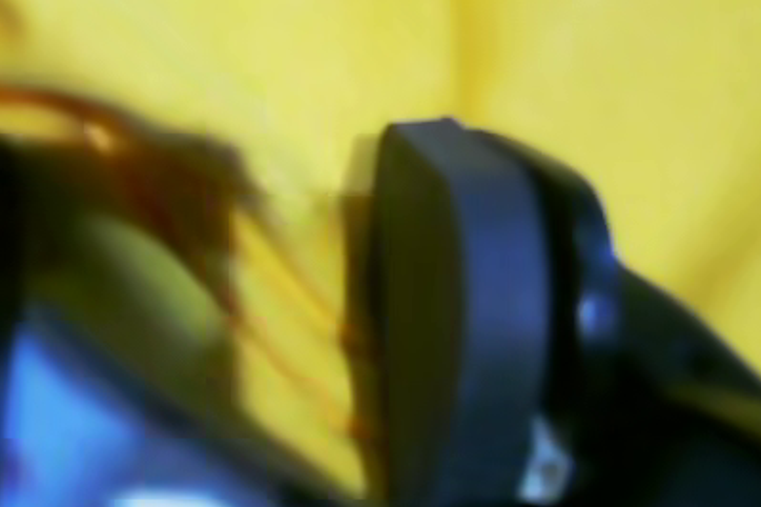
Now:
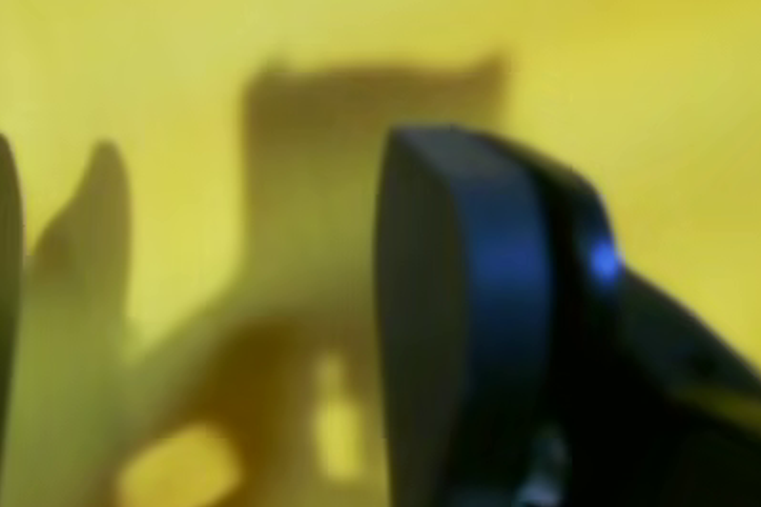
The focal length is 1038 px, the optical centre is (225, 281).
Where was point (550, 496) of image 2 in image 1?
on the gripper
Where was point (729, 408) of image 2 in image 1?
on the gripper
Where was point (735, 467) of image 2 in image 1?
on the gripper
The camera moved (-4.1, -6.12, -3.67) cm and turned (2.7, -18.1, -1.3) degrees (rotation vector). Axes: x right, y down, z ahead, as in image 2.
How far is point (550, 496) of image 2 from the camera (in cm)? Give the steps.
Match in image 1: it moves with the camera, so can't triangulate
Depth ≈ 9.0 cm
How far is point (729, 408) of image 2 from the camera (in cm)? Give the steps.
Match in image 1: it moves with the camera, so can't triangulate
Depth ≈ 7.6 cm
